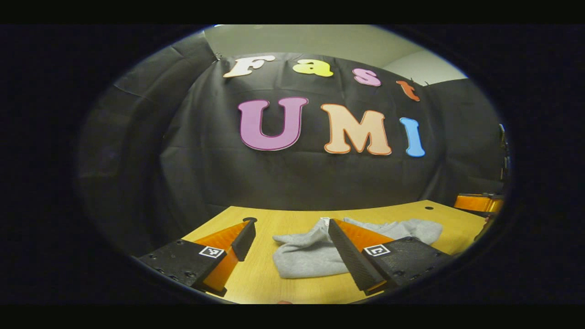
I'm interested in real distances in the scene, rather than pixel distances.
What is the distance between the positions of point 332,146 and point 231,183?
0.61 metres

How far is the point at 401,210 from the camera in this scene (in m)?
0.69

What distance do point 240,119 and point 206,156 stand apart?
0.33m

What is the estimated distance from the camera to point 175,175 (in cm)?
70.5

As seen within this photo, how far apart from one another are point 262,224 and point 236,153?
0.45 m

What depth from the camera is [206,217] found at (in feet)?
2.50

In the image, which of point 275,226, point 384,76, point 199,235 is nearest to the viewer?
point 199,235

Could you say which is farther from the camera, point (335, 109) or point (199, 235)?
point (335, 109)

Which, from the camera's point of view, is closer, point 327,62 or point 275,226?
point 275,226

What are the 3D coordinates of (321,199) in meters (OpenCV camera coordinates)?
(0.152, 0.197, 0.777)

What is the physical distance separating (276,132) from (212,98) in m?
0.53

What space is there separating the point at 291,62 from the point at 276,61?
11.2 centimetres

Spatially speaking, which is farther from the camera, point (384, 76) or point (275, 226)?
point (384, 76)

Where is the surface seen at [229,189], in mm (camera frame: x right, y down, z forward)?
(-373, 142, 782)

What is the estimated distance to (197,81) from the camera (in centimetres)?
70.0

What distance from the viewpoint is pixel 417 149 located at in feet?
2.55

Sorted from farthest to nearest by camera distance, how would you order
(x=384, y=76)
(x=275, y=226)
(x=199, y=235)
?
(x=384, y=76)
(x=275, y=226)
(x=199, y=235)

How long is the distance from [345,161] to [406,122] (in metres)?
0.65

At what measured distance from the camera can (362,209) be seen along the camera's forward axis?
30.39 inches

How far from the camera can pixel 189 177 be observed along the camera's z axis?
73.6 centimetres

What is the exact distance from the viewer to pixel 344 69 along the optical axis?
0.80 meters

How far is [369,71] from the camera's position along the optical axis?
0.80m

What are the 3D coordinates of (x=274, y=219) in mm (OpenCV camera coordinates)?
(-92, 284, 662)
